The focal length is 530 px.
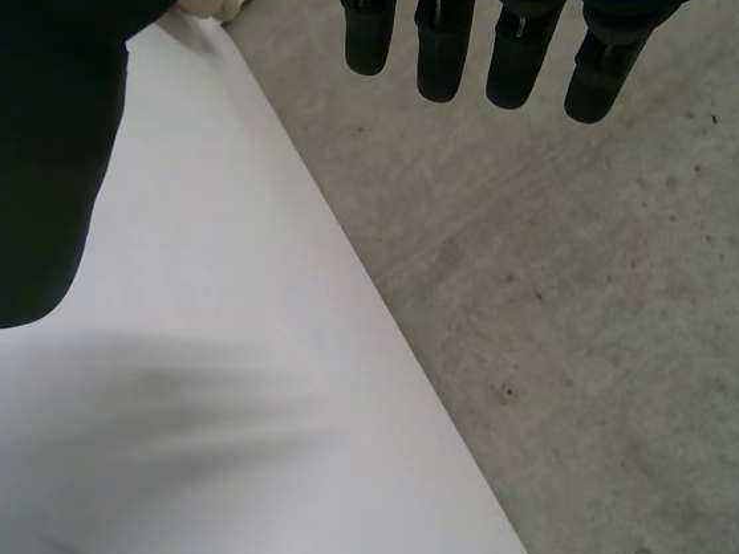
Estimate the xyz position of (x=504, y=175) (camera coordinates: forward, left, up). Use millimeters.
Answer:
(667, -170, 128)

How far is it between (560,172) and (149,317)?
522 millimetres

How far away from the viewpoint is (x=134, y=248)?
0.304m

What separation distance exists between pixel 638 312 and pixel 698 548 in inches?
9.31

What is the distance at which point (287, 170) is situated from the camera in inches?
27.19

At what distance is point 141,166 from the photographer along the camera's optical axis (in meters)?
0.368

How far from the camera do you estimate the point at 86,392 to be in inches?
8.49

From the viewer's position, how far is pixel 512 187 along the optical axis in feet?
2.164

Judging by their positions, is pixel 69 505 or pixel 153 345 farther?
pixel 153 345

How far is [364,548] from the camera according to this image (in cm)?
31.4

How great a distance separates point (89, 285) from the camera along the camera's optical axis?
10.01 inches

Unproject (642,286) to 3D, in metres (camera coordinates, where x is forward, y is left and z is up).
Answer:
(0.579, -0.297, -0.011)

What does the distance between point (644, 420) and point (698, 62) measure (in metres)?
0.399

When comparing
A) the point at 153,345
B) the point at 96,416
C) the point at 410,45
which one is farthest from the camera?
the point at 410,45

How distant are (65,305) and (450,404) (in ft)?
1.628

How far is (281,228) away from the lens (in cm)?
52.9

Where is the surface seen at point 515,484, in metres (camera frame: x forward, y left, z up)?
(0.598, -0.166, -0.236)

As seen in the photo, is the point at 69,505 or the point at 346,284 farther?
the point at 346,284

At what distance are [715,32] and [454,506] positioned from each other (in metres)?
0.582

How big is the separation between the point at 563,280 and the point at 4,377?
0.560 meters

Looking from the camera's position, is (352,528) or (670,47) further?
(670,47)

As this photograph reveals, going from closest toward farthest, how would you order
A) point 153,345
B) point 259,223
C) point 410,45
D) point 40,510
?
point 40,510, point 153,345, point 259,223, point 410,45

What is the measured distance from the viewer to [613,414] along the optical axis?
569 mm
